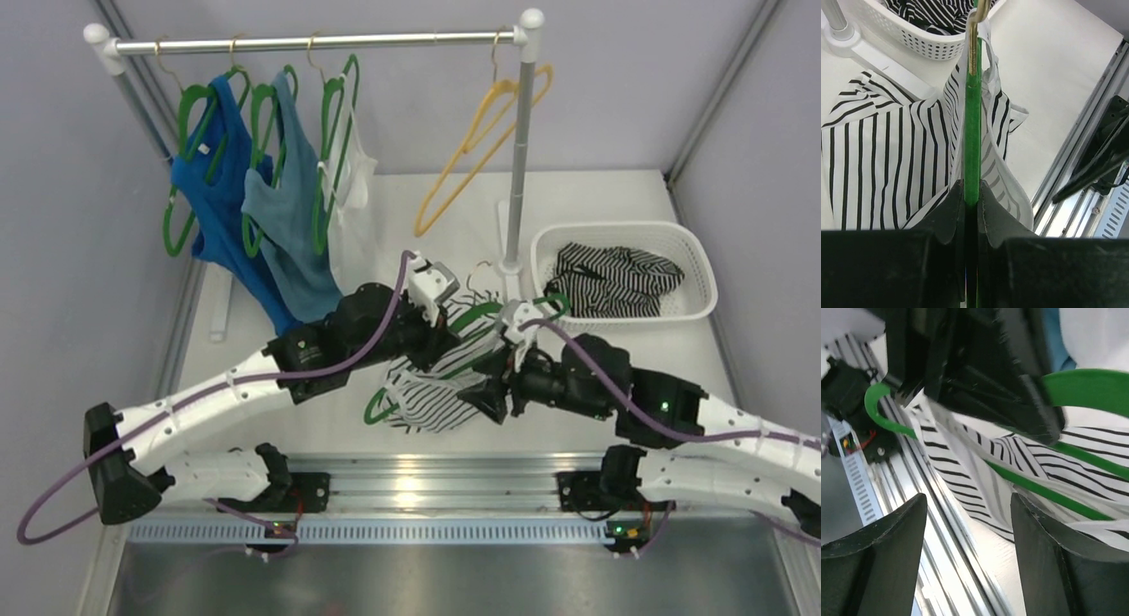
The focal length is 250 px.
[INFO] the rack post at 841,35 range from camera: 381 millimeters
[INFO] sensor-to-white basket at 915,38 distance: 378 millimeters
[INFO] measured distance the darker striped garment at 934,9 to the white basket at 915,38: 86 millimeters
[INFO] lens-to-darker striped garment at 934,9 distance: 423 millimeters
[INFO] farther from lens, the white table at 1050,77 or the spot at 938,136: the white table at 1050,77
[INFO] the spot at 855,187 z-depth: 353 millimeters
